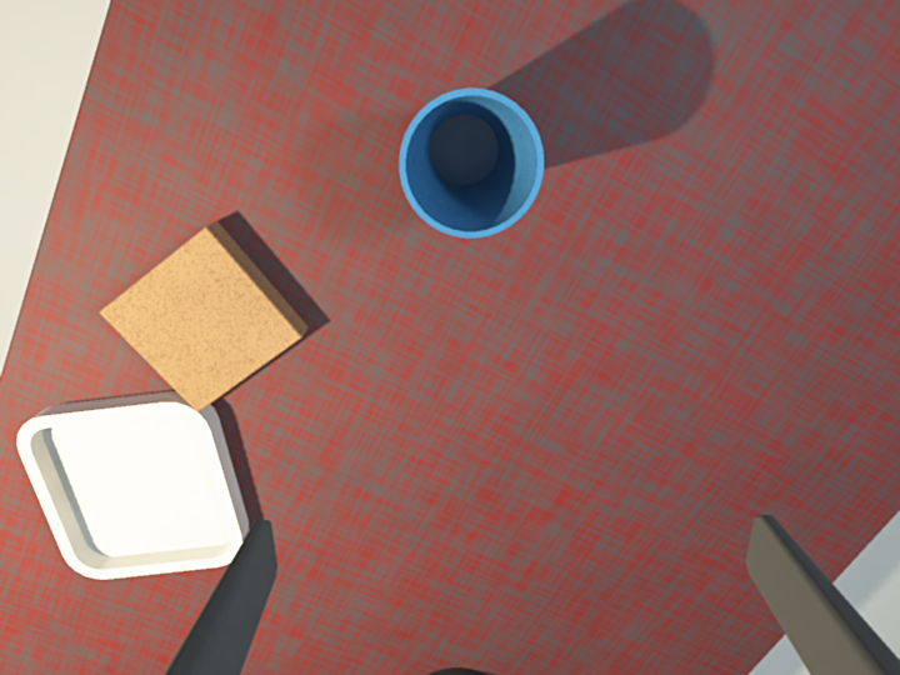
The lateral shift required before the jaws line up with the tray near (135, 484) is 24.6 cm left.
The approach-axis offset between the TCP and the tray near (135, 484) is 28.7 cm.
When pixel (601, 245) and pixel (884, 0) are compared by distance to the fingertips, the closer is pixel (601, 245).
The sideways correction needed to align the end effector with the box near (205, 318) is 16.9 cm left.
